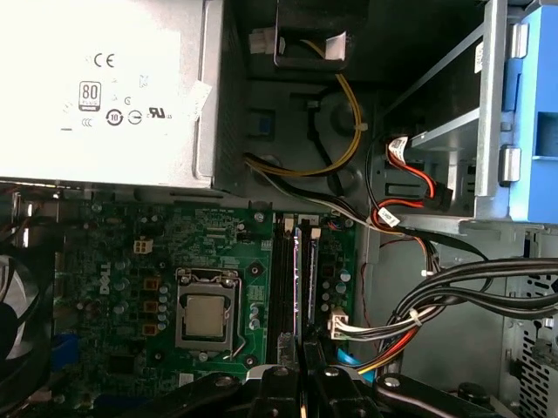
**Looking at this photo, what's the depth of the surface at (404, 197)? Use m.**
0.286

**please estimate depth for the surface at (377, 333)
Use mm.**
234

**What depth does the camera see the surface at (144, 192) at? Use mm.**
283

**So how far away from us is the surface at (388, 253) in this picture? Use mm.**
296

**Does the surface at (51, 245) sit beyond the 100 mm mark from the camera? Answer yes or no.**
Yes.

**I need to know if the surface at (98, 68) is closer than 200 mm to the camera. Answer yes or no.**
Yes.

